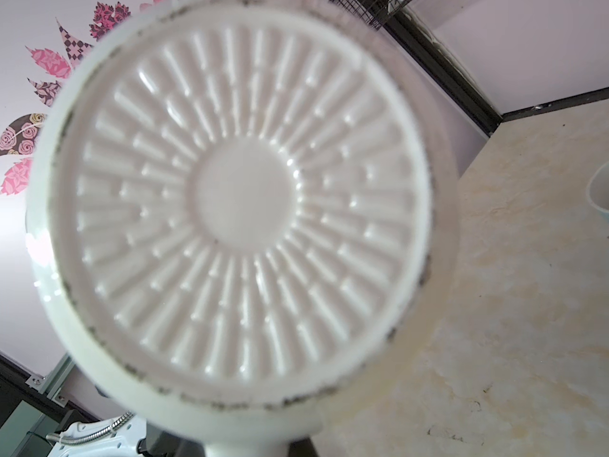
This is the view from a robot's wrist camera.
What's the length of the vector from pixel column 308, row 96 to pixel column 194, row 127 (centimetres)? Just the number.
2.5
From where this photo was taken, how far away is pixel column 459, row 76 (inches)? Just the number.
29.9
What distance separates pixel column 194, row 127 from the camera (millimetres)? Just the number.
66
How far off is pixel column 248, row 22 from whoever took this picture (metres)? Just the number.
0.066
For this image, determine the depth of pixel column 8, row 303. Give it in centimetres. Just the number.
55.1
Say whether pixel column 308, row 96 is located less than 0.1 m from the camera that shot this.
Yes
